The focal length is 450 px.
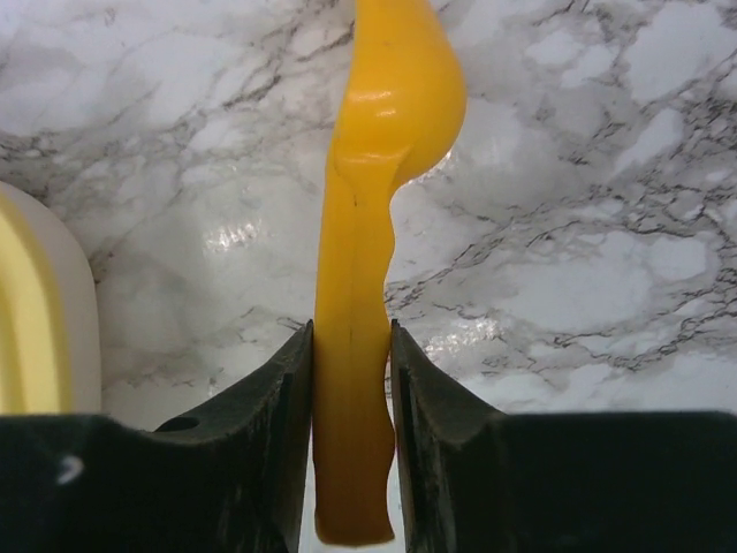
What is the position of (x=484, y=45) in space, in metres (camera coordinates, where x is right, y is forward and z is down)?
(0.054, 0.213, -0.111)

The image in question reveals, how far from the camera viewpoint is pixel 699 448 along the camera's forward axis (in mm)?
33

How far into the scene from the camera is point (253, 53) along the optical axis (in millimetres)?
210

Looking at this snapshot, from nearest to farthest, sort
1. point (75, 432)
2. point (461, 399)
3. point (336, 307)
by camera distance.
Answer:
point (75, 432) → point (461, 399) → point (336, 307)

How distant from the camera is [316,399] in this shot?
0.137m

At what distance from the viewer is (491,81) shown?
0.216 meters

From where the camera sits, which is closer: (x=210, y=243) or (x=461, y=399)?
(x=461, y=399)

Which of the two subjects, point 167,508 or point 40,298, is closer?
point 167,508

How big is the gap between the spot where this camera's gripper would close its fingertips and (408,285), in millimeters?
88

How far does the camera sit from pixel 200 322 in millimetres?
231

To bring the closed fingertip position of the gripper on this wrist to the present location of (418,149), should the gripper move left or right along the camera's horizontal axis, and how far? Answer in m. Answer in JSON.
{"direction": "right", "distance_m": 0.021}

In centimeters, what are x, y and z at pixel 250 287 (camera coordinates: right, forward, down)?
(-6.1, 22.9, 0.4)

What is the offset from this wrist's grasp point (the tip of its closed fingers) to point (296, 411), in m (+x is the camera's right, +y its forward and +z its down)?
(-0.014, -0.031, 0.015)

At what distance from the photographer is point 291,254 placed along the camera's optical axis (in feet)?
0.744

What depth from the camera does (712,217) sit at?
23.3 centimetres

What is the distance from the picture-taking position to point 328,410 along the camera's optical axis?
0.443 ft

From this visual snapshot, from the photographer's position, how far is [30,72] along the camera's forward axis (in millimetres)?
207

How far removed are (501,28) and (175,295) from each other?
206mm

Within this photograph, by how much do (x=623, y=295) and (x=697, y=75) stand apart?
114 millimetres

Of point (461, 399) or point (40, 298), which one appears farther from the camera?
point (40, 298)

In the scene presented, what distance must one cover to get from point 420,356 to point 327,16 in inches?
6.78

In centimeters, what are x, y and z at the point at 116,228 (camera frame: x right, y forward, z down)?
(-12.6, 22.1, -2.5)

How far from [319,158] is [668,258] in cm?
18.9

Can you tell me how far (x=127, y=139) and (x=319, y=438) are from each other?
0.172 metres

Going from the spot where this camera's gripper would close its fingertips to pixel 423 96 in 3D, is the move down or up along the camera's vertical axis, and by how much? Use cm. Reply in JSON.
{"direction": "up", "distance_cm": 7.7}

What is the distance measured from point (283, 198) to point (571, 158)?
145mm

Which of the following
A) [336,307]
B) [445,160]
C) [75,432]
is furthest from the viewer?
[445,160]
